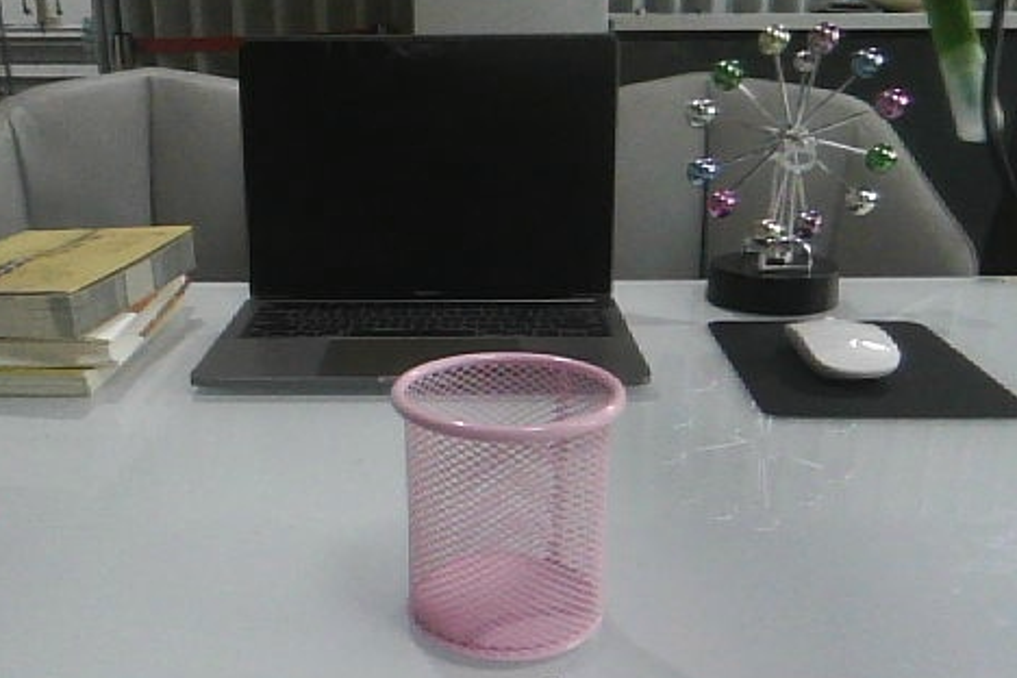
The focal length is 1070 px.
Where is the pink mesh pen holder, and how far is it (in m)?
(509, 453), 0.379 m
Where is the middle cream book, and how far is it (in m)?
(105, 342), 0.696 m
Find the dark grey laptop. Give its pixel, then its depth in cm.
(407, 198), 87.1 cm
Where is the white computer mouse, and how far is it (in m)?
(846, 348), 0.692 m
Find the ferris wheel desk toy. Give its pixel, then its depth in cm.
(824, 109), 111.1 cm
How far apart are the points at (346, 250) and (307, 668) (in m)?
0.534
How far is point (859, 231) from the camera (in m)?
1.065
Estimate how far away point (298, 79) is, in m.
0.852
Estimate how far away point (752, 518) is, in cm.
52.4
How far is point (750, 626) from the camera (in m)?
0.438
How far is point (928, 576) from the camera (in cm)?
47.1
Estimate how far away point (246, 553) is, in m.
0.498
